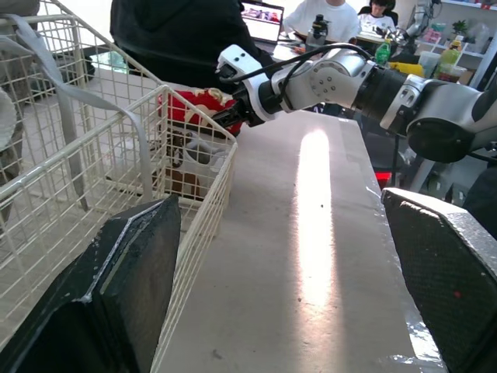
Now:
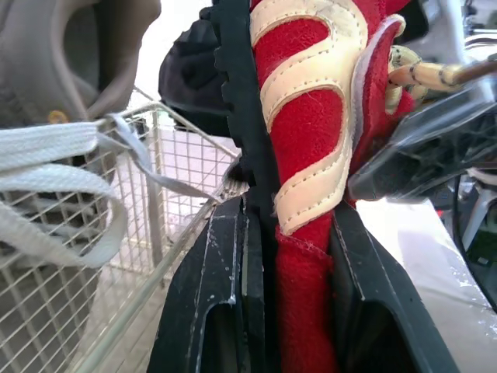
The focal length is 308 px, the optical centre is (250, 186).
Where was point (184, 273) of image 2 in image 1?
on the gripper
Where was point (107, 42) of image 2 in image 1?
out of view
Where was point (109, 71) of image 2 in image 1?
out of view
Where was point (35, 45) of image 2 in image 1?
out of view
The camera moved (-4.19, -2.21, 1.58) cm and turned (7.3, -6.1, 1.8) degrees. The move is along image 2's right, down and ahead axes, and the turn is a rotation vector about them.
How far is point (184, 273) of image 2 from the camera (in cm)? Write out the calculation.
Match in image 1: it moves with the camera, so can't triangulate
Depth by eye ≈ 6.3 cm
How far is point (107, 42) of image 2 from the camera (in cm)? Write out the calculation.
Match in image 1: out of view, so can't triangulate
Depth by eye ≈ 18.3 cm
